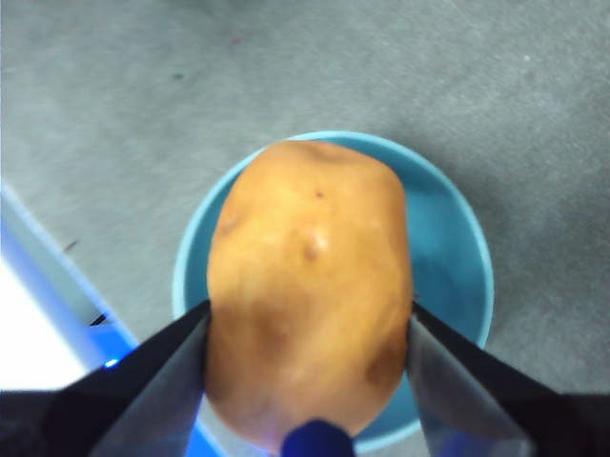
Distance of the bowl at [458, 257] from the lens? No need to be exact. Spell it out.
seven inches

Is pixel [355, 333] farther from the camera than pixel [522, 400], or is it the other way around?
pixel [355, 333]

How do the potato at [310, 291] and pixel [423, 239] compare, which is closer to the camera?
the potato at [310, 291]

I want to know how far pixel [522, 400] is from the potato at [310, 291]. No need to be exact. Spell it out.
two inches

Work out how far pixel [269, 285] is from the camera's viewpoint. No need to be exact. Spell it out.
four inches

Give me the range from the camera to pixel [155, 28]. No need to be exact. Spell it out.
nine inches

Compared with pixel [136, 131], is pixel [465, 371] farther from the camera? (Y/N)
N

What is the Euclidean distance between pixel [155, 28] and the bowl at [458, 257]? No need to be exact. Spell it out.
eight inches

